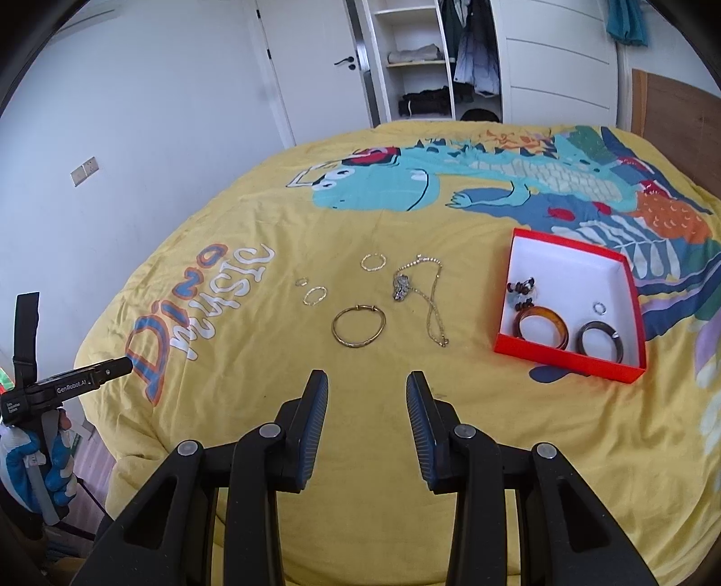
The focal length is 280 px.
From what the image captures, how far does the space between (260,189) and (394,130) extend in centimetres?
61.0

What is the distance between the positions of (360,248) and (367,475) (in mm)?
354

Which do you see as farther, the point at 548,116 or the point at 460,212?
the point at 548,116

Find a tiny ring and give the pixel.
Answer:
(302, 282)

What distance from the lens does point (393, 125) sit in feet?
3.40

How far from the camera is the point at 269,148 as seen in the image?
6.706 feet

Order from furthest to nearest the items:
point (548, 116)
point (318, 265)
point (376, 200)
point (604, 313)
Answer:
point (548, 116) → point (376, 200) → point (318, 265) → point (604, 313)

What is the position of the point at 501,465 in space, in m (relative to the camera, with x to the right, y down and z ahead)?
(0.036, 0.042, 0.060)

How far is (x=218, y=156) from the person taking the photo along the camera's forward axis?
1.59 m

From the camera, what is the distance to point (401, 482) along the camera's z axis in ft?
0.72

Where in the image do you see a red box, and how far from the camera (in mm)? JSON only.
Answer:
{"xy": [568, 357], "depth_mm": 240}

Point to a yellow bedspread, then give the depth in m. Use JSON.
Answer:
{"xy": [271, 383], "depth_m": 0.317}

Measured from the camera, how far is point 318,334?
364 millimetres

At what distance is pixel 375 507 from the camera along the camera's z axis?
0.20 metres

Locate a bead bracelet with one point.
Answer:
(523,289)

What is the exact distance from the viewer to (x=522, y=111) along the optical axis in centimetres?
104.9

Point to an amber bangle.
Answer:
[541,327]

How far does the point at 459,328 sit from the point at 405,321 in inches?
2.73

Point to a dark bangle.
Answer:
[602, 341]

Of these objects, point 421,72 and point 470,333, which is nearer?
point 470,333

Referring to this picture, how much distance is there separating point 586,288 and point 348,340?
35.5 centimetres

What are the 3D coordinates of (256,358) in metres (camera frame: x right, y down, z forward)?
(-0.148, 0.068, 0.348)

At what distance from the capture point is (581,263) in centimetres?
34.1
